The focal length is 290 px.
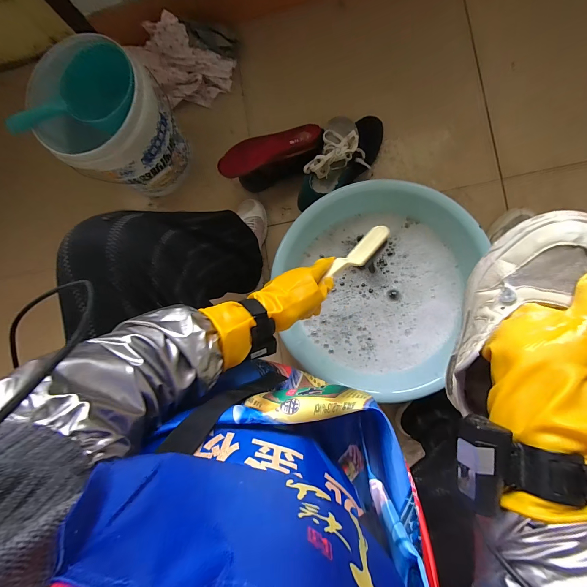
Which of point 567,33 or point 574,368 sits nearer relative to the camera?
point 574,368

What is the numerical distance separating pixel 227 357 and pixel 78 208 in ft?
5.73

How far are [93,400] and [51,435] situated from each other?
31 millimetres

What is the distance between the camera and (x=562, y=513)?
215 millimetres

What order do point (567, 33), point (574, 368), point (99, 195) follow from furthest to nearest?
1. point (99, 195)
2. point (567, 33)
3. point (574, 368)

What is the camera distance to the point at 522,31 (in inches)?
35.84

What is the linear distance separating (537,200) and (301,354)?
707 mm

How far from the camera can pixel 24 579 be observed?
97 millimetres

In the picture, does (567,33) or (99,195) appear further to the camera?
(99,195)

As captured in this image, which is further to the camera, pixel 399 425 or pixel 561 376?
pixel 399 425

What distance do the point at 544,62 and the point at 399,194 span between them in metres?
0.85

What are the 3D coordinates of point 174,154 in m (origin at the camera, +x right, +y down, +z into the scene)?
(-0.302, -0.353, 0.742)

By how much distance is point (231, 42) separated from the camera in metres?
0.79

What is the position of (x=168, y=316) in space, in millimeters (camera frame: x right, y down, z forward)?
(-135, 25, 315)

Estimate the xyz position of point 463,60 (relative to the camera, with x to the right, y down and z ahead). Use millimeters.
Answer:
(398, -545, 685)

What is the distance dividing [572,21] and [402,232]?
2.914 feet

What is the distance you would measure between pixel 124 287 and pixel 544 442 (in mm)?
427

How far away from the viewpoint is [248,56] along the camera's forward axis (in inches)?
31.62

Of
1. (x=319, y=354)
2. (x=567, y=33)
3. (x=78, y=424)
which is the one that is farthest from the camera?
(x=567, y=33)

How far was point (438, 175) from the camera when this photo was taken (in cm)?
72.5

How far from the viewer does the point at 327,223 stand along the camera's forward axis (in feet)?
2.21

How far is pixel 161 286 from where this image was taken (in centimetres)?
36.4

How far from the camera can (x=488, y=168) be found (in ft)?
2.32
